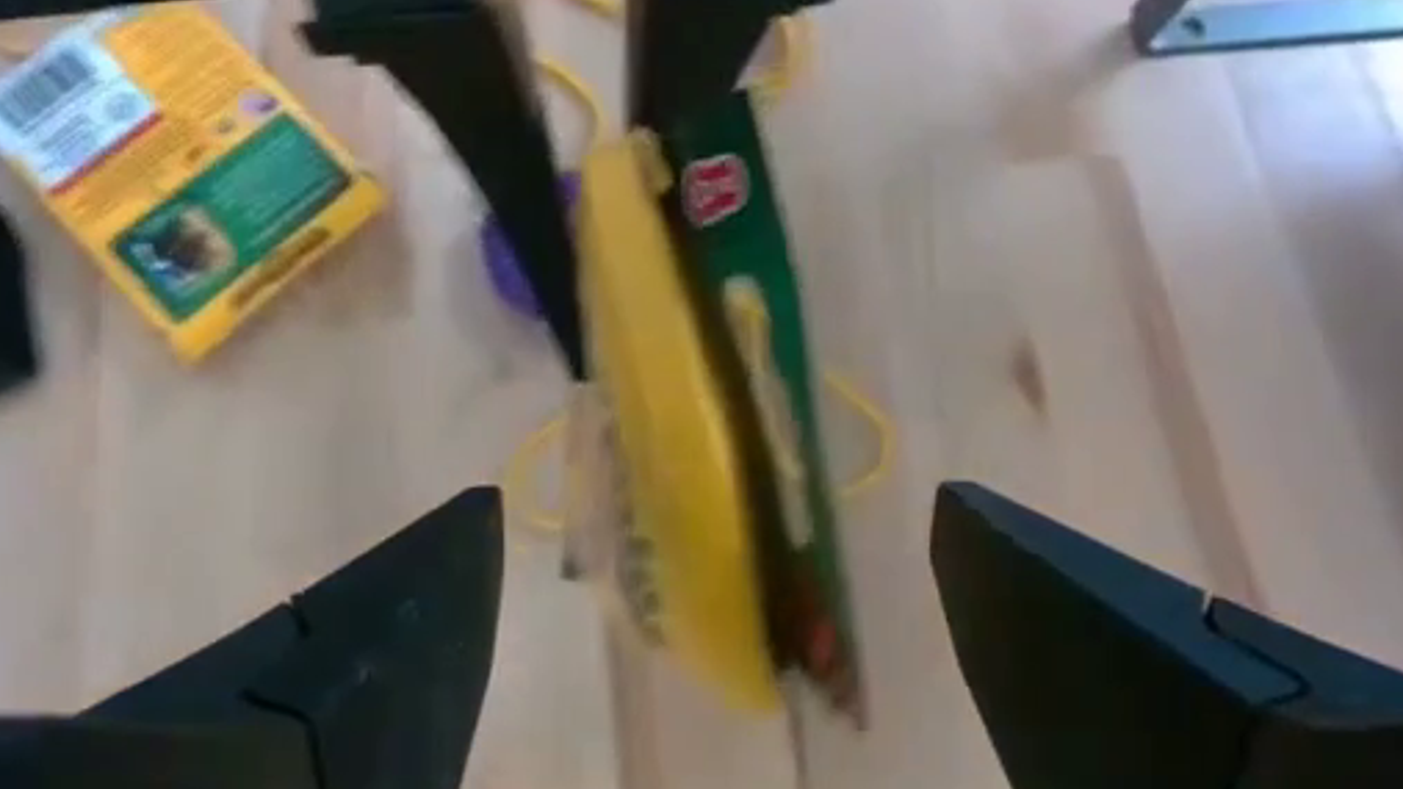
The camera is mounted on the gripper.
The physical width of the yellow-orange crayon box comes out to 7.1 centimeters.
